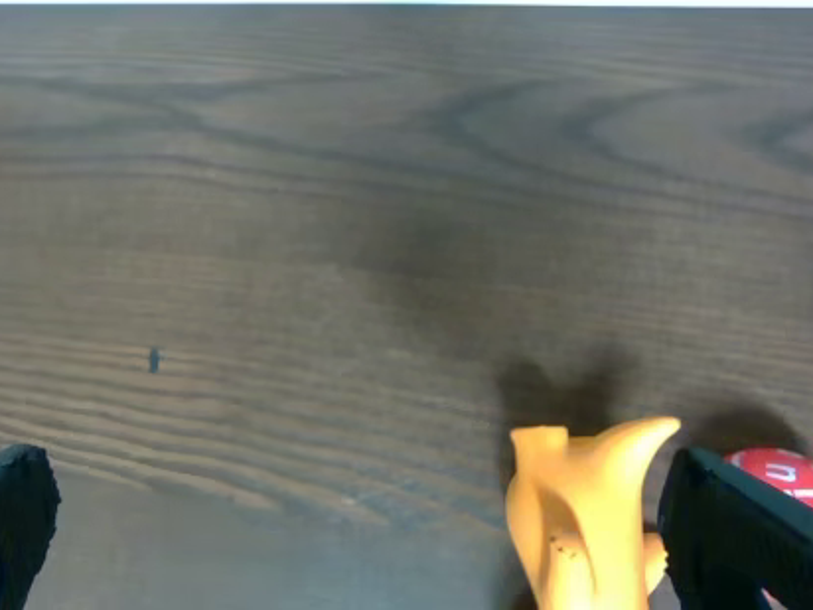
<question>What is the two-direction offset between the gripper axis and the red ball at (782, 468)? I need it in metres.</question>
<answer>Right: 0.188 metres / down: 0.130 metres.</answer>
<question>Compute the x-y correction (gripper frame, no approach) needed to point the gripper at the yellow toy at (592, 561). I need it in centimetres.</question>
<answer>Right: 10.2 centimetres / down: 15.6 centimetres.</answer>
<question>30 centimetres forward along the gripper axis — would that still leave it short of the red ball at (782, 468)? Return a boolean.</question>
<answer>False</answer>
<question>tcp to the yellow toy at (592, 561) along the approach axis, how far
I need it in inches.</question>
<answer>Roughly 4.3 inches.</answer>
